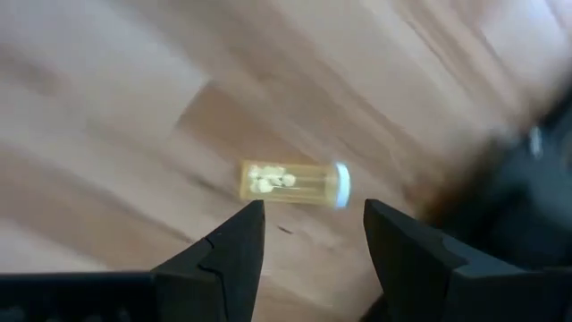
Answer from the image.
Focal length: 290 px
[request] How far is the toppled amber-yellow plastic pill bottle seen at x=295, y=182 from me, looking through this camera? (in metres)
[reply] 0.191
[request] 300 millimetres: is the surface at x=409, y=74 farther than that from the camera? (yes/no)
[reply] No.
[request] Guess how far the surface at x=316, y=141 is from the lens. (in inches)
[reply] 7.4
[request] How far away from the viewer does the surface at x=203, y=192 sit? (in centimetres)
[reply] 17.8
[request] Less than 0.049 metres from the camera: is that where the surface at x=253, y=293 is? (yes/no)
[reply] No.
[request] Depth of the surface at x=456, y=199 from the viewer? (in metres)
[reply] 0.229
